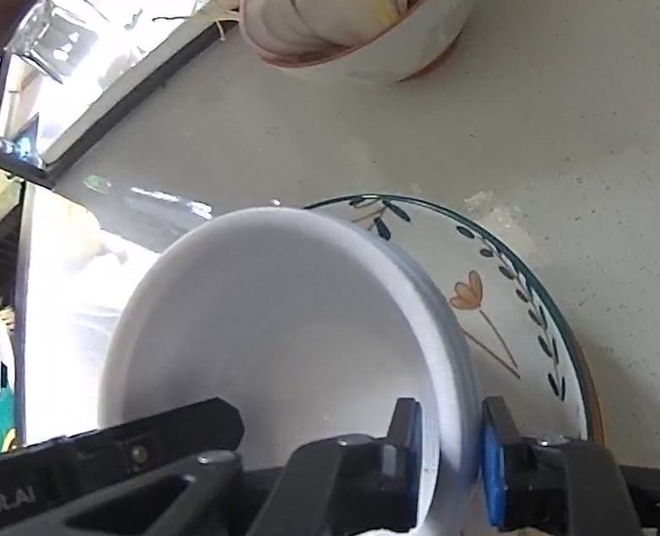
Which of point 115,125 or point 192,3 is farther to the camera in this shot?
point 115,125

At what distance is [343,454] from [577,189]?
18.1cm

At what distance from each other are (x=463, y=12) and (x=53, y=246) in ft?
1.176

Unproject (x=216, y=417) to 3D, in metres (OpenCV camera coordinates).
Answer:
(-0.035, 0.044, 0.184)

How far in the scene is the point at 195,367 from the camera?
0.190 meters

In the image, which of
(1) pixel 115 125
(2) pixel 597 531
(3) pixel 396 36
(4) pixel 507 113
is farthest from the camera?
(1) pixel 115 125

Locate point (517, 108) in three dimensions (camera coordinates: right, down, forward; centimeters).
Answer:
(8.1, -7.1, 26.1)

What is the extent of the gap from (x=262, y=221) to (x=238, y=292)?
28mm

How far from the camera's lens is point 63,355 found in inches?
16.19

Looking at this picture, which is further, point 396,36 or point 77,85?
point 77,85

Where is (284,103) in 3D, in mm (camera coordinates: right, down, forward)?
(-28, -93, 348)

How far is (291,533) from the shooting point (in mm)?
69

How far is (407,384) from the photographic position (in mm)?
173

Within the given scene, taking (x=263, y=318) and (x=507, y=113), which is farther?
(x=507, y=113)

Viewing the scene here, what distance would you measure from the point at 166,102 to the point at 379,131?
190 millimetres

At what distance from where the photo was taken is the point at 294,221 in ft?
0.517

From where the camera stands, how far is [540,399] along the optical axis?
0.180 meters

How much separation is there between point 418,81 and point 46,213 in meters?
0.341

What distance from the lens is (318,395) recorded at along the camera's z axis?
190 mm

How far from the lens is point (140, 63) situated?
426 millimetres

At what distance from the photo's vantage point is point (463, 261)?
207 millimetres

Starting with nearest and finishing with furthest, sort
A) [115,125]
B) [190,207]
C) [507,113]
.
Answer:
[507,113] < [190,207] < [115,125]

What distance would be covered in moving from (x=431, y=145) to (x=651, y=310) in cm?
12.6
